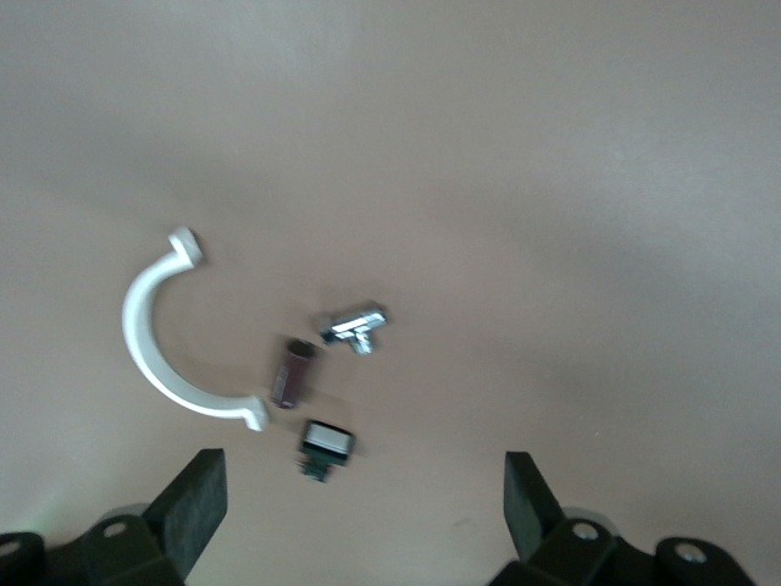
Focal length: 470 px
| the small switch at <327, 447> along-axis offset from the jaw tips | 28.5cm. |
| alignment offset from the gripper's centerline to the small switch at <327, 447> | 5.5cm to the left, 10.8cm down. |
